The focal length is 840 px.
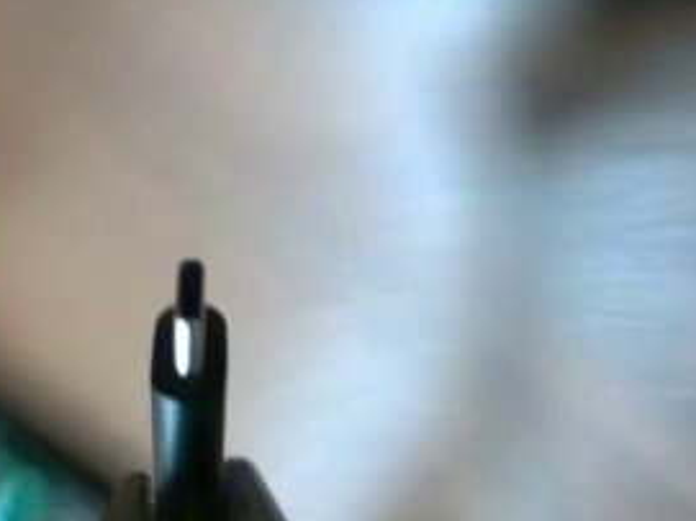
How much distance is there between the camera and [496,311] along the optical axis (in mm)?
141

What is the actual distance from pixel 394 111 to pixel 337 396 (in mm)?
76

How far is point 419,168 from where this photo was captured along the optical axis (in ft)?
0.430

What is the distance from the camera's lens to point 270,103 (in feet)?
0.461

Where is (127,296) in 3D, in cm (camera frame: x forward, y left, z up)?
(21.5, 5.8, -1.0)

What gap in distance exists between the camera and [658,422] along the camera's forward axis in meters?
0.136

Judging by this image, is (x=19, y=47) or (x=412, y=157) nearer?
(x=412, y=157)

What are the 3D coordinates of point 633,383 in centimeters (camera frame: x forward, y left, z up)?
(13.4, -4.0, -1.8)

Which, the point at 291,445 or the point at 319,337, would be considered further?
the point at 291,445

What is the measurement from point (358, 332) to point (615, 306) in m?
0.052

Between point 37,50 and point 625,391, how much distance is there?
0.130m

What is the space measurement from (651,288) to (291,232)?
0.205 ft

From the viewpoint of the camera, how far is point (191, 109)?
0.154 metres

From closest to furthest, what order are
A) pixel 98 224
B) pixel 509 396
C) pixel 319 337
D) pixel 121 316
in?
pixel 509 396 → pixel 319 337 → pixel 98 224 → pixel 121 316

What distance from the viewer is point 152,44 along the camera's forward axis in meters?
0.148

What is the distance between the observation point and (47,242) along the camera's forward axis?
0.744 ft

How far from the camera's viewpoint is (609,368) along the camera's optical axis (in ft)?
0.443

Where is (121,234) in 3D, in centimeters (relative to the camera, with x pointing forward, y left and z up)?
(19.8, 5.5, 0.6)

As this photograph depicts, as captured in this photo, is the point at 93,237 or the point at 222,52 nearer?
the point at 222,52

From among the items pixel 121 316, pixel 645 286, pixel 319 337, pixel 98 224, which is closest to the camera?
pixel 645 286

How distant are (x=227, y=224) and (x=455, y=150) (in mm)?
60

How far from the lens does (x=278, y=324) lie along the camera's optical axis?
179mm

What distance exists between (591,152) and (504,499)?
0.082 meters
